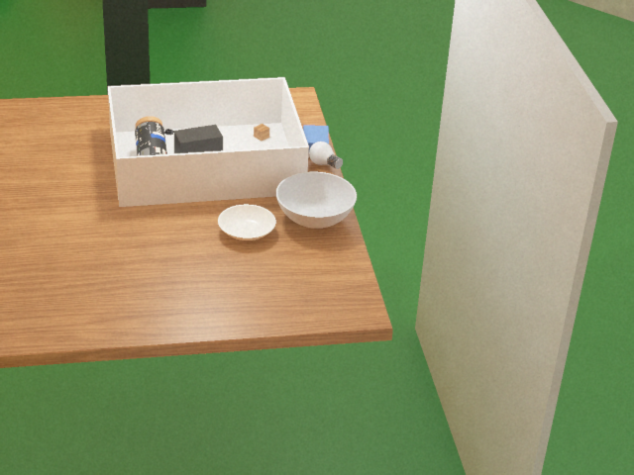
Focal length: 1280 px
the jar - width:
0.06 m
the bowl at [247, 222] width across:
0.12 m
